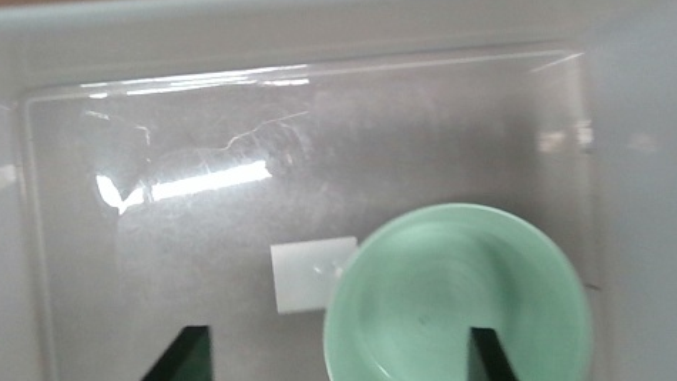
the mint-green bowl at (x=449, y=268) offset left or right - right by 5 centimetres
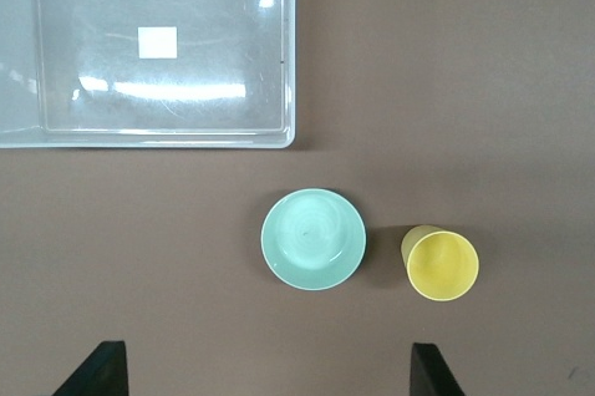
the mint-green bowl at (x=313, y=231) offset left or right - right by 3 centimetres
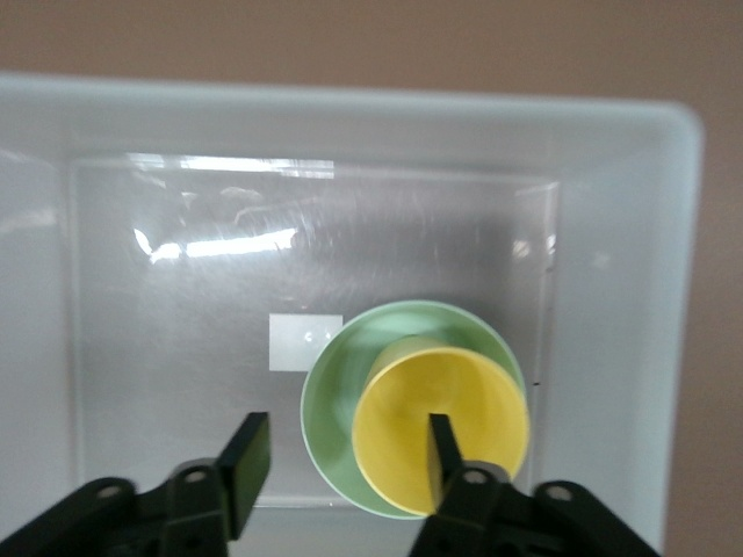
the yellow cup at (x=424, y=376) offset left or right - right by 4 centimetres
